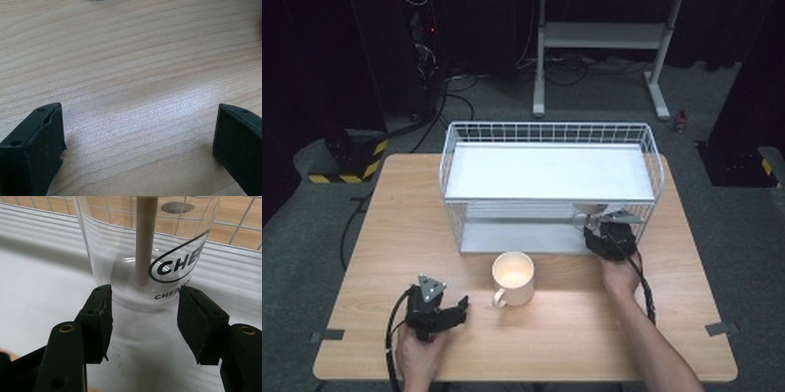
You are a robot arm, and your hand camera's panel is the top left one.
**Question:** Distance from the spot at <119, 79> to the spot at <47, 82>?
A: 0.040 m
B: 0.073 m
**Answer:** A

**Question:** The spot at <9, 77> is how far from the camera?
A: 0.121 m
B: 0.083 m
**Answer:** A

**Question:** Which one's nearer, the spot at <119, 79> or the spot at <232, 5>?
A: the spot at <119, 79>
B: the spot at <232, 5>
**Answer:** A

